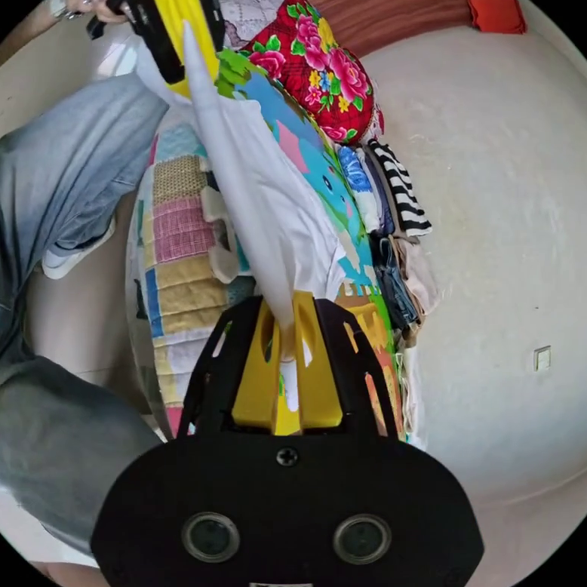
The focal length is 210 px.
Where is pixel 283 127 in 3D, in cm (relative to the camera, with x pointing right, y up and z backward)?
(-3.1, 55.3, -58.0)

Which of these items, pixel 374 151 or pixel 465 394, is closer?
pixel 374 151

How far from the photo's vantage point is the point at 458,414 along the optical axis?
1.081 m

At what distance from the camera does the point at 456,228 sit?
3.526 feet

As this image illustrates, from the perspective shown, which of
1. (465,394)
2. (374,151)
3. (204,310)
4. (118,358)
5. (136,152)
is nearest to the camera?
(204,310)

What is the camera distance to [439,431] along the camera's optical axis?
45.43 inches

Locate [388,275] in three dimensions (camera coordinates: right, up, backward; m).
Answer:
(0.427, 0.083, -0.894)

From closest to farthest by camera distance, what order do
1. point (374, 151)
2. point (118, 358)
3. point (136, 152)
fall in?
point (136, 152) → point (118, 358) → point (374, 151)

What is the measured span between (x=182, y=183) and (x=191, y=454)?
376 mm

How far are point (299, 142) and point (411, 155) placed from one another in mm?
1045

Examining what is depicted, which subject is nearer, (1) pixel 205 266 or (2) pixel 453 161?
(1) pixel 205 266

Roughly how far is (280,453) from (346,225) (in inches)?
32.26

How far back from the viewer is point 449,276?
1.133 m

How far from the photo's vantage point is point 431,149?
1072mm

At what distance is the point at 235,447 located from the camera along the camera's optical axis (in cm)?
4.6

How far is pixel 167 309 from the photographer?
0.266m

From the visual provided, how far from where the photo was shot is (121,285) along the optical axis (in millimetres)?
759

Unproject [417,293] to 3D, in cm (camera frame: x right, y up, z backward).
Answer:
(55.9, -0.1, -86.3)

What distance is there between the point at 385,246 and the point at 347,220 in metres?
0.247

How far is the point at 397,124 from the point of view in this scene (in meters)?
1.158

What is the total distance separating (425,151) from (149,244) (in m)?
1.662

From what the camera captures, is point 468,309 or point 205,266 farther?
point 468,309

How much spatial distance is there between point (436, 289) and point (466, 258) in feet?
0.975
